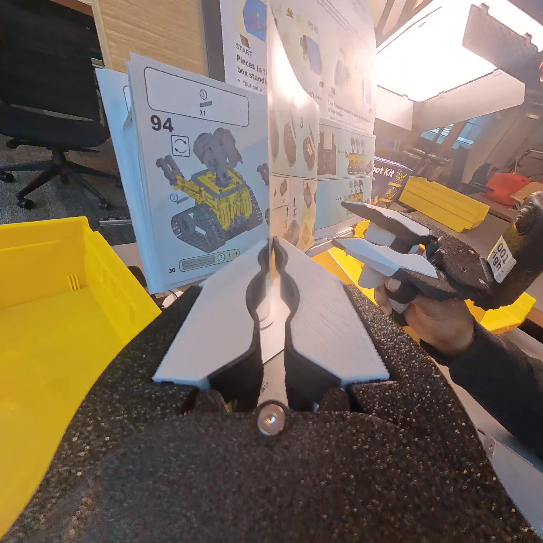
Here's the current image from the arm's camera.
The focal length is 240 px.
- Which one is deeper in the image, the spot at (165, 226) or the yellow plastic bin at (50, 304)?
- That would be the yellow plastic bin at (50, 304).
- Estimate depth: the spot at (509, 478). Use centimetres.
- Looks like 12.7 centimetres.
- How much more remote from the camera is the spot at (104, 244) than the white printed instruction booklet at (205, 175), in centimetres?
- By about 11.0 centimetres.
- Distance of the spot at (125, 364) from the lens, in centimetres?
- 6.9 centimetres or so.
